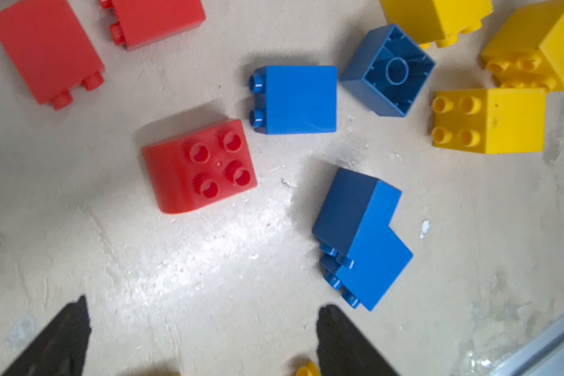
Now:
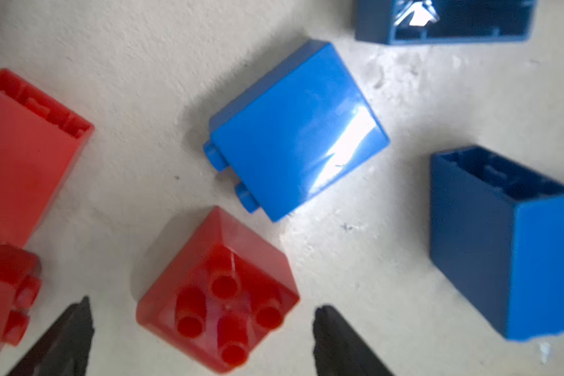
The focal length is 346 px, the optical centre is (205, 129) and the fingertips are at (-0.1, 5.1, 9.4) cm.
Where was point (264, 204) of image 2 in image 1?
[268, 121]
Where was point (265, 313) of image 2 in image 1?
[238, 178]
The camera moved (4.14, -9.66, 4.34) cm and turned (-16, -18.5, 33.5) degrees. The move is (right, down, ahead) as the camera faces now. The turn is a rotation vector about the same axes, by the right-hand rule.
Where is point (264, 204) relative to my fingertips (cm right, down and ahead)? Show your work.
In image 1: (268, 121)
Lens distortion: small
Without the rotation = (268, 121) rotated by (16, 18.5, -33.5) degrees = (348, -58)
Parallax in y = -58 - 204 = -262 px
Pixels from centre = -58 - 129 = -187 px
Depth = (focal length * move down - pixels from centre * move ahead) / parallax = (346 * (-9.66) - (-187) * 4.34) / (-262) = (-3342.36 - (-811.58)) / (-262) = -2530.78 / (-262) = 9.7 cm
Right of the camera = (x - centre x) * depth / focal length = (264 - 205) * 9.7 / 346 = 1.7 cm
Down from the camera = (y - centre y) * depth / focal length = (204 - 129) * 9.7 / 346 = 2.1 cm
From the fingertips = (right, down, depth) - fingertips = (1.7, 2.1, 9.7) - (-0.1, 5.1, 9.4) = (1.8, -3.0, 0.3) cm
Between the fingers? no
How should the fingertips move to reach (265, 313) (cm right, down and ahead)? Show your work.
In image 1: (238, 178)
Lens distortion: small
Without the rotation = (238, 178) rotated by (16, 18.5, -33.5) degrees = (349, 22)
Parallax in y = 22 - 313 = -291 px
Pixels from centre = 22 - 129 = -107 px
Depth = (focal length * move down - pixels from centre * move ahead) / parallax = (346 * (-9.66) - (-107) * 4.34) / (-291) = (-3342.36 - (-464.38)) / (-291) = -2877.98 / (-291) = 9.9 cm
Right of the camera ~ 1.7 cm
Down from the camera ~ 4.9 cm
From the fingertips = (right, down, depth) - fingertips = (1.7, 4.9, 9.9) - (-0.1, 5.1, 9.4) = (1.8, -0.2, 0.5) cm
Between the fingers? yes
